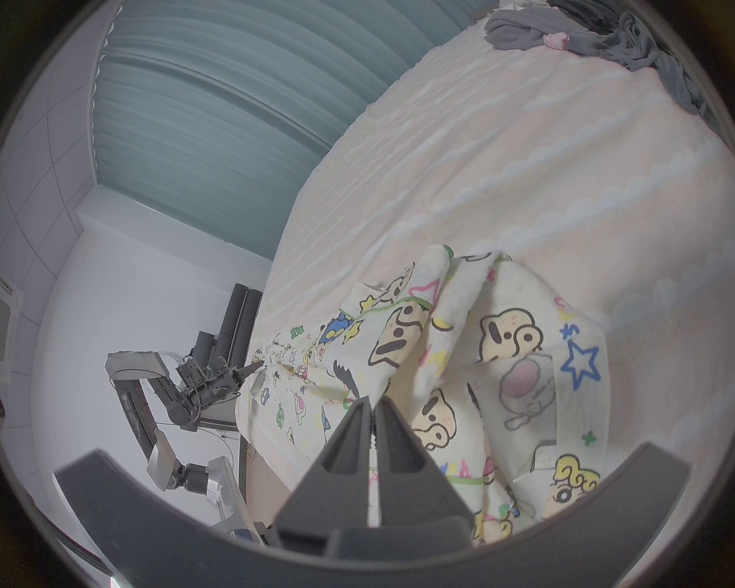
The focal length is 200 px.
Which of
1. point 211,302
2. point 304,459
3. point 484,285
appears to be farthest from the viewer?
point 211,302

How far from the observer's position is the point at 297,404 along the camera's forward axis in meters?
0.26

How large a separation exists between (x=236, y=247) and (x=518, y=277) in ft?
8.92

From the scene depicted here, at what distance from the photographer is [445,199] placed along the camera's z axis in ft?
0.63

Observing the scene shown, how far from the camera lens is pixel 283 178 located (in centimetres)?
147.7

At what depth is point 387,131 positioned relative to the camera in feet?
1.35

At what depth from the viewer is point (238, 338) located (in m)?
1.89

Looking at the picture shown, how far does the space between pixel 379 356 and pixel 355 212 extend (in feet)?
1.09

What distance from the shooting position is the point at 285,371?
12.54 inches

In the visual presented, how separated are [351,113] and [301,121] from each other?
354 millimetres

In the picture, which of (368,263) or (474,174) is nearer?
(474,174)

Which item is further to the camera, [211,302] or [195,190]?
[211,302]

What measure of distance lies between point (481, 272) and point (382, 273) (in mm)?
137

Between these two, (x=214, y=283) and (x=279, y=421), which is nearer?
(x=279, y=421)

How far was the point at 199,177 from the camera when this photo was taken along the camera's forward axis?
51.77 inches

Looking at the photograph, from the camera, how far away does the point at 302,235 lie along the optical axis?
2.147ft

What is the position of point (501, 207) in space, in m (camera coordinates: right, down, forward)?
(0.113, -0.074, 0.139)

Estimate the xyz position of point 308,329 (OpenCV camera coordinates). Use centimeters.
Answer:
(-9.8, 5.7, 32.0)

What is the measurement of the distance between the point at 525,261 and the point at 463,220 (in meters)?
0.07

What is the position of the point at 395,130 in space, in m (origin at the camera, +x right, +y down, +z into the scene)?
(0.067, -0.384, 0.379)

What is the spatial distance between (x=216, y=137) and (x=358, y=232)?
69.29 inches

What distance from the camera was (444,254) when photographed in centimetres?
11.2

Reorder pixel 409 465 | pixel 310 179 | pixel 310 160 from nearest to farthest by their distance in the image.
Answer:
1. pixel 409 465
2. pixel 310 179
3. pixel 310 160
